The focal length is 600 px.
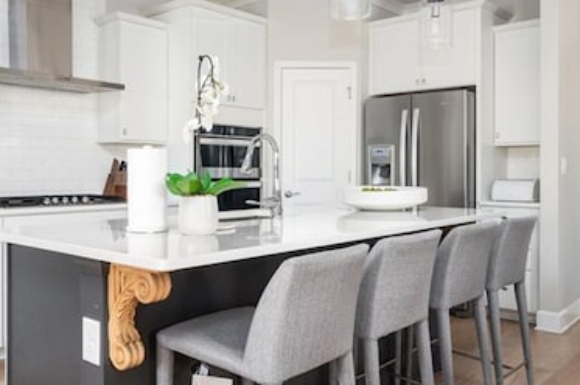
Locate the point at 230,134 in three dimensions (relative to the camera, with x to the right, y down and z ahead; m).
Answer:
(-0.49, -0.49, 4.96)

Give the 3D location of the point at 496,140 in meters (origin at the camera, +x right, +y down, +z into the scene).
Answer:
(1.65, -0.42, 4.90)

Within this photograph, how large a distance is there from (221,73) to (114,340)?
3375mm

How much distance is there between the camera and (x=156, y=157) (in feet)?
6.78

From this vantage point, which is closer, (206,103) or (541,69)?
(206,103)

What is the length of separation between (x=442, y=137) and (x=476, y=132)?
260 mm

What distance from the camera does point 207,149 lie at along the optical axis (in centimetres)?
478

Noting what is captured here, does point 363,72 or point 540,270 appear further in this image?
point 363,72

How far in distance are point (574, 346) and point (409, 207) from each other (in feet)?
5.59

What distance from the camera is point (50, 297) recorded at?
6.72 feet

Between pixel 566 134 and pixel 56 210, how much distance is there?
3.61m

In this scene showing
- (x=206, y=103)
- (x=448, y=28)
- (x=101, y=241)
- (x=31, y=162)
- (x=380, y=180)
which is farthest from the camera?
(x=380, y=180)

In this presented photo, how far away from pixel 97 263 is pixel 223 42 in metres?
3.37

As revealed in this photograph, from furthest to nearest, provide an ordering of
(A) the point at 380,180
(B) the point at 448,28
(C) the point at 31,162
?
(A) the point at 380,180, (C) the point at 31,162, (B) the point at 448,28

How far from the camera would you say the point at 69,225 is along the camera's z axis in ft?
7.58

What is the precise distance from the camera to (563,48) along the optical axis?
4413 mm

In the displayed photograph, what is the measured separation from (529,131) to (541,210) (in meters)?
0.67

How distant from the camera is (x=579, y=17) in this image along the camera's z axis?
4735 millimetres

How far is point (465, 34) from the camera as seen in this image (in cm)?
484

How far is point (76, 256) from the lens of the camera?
186 cm

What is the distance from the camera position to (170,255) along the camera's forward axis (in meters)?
1.55

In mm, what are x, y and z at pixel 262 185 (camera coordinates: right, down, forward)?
(-247, -62, 5199)

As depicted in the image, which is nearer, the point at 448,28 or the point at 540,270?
the point at 448,28
